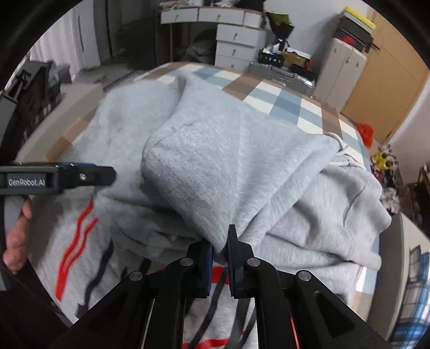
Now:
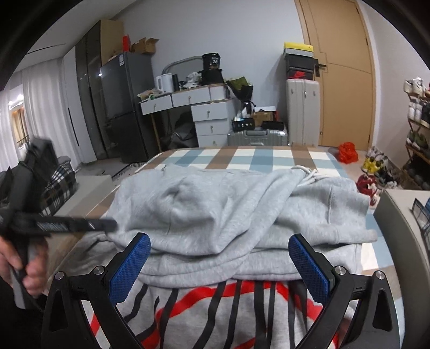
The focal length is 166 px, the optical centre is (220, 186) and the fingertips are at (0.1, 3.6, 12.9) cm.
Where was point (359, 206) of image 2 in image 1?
[378, 222]
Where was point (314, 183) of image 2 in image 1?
[347, 169]
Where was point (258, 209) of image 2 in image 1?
[283, 181]
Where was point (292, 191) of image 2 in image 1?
[323, 168]
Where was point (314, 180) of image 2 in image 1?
[348, 164]
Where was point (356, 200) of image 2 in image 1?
[380, 215]
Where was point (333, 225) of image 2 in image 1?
[350, 232]
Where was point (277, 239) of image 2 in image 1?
[290, 229]
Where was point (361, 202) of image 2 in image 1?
[383, 219]
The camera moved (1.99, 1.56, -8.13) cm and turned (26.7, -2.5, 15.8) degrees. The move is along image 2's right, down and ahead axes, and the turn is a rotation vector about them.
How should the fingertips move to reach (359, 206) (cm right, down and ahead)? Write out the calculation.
In image 1: (378, 222)
Lens distortion: too large to triangulate
Depth ≈ 21.0 cm
Right of the camera ≈ 24.0 cm
Down from the camera ≈ 3.5 cm
From the fingertips = (right, down, depth) - fingertips = (24.0, 3.5, 21.0) - (0.1, 3.6, 12.9) = (23.9, -0.1, 8.1) cm
Would closing now pinch that exact spot? no
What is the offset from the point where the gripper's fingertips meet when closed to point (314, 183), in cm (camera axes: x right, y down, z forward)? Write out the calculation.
In image 1: (347, 169)
Lens distortion: too large to triangulate
Depth ≈ 27.9 cm
Right of the camera ≈ 17.8 cm
Down from the camera ≈ -0.5 cm
From the fingertips = (right, down, depth) - fingertips = (17.8, -0.5, 27.9) - (0.1, 3.6, 12.9) = (17.7, -4.1, 15.0) cm
Would closing now pinch that exact spot? no
